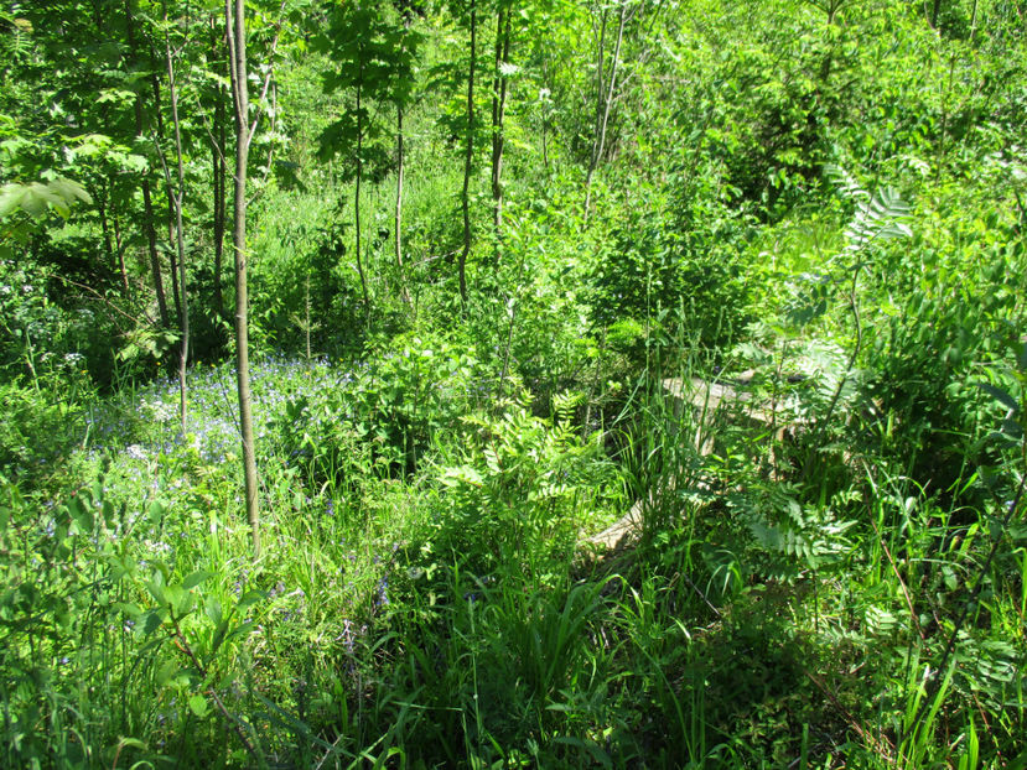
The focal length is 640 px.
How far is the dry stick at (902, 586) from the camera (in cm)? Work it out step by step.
Opposite edges: (874, 521), (925, 639)
Physical size ≈ 34.4 cm
Size in the image = √((925 − 874)² + (639 − 521)²) = 129 px
Distance = focal length × physical size ÷ size in the image = 640 × 34.4 ÷ 129 = 170.7 cm
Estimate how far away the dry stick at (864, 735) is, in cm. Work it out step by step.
Opposite edges: (803, 672), (892, 753)
Physical size ≈ 29.3 cm
Size in the image = √((892 − 803)² + (753 − 672)²) = 120 px
Distance = focal length × physical size ÷ size in the image = 640 × 29.3 ÷ 120 = 156.3 cm
